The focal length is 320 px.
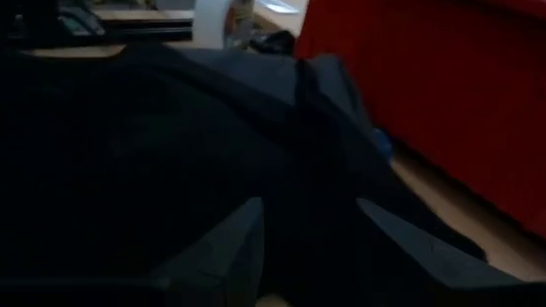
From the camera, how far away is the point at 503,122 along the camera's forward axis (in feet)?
1.086

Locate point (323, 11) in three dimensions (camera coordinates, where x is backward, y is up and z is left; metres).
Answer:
(-0.475, 0.211, -0.075)

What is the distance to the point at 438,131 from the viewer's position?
1.276ft

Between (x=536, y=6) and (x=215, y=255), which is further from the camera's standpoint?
(x=536, y=6)

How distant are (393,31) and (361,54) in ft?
0.189

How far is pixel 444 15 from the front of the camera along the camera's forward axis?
0.345 meters

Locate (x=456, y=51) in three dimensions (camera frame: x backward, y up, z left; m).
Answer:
(-0.347, 0.111, -0.201)

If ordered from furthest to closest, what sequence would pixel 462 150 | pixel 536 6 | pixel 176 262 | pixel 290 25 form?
pixel 290 25, pixel 462 150, pixel 536 6, pixel 176 262

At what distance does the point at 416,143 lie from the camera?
41.8cm

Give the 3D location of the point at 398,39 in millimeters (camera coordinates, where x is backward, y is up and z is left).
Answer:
(-394, 142, -156)

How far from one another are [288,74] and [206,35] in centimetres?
27.1

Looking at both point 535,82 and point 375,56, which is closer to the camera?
point 535,82

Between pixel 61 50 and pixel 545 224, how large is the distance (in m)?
0.693

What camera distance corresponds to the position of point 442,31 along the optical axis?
0.351m

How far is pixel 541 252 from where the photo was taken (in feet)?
1.241

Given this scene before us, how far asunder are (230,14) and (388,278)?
545mm

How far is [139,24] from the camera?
62.1 centimetres

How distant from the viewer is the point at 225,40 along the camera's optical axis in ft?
1.856

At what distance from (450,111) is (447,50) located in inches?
2.75

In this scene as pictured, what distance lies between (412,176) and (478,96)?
0.142 metres

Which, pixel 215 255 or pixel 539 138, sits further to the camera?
pixel 539 138

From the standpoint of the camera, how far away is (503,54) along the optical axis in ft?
1.029

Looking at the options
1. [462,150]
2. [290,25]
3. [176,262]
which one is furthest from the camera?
[290,25]
